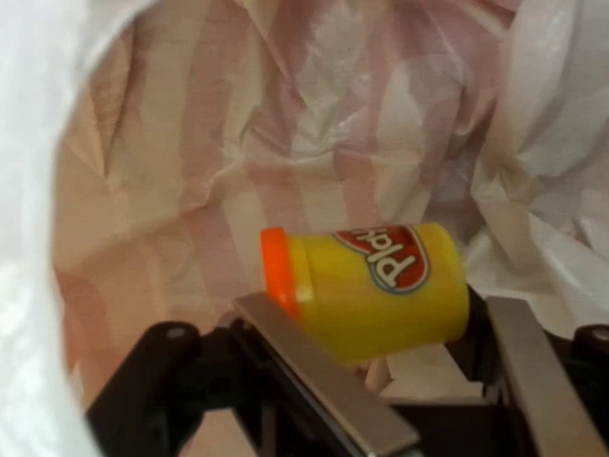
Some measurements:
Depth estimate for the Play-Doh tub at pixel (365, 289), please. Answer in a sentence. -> The image puts the Play-Doh tub at pixel (365, 289) at a depth of 131 mm.
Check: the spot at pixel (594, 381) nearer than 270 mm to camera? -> Yes
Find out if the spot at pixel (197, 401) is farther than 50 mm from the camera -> Yes
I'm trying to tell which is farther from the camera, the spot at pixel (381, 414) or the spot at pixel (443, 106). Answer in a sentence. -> Seen from the camera, of the spot at pixel (381, 414) and the spot at pixel (443, 106) the further one is the spot at pixel (443, 106).
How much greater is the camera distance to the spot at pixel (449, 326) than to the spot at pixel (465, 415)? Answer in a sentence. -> The depth of the spot at pixel (449, 326) minus the depth of the spot at pixel (465, 415) comes out to 50 mm.
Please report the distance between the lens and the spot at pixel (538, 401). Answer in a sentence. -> The distance between the lens and the spot at pixel (538, 401) is 84 mm.
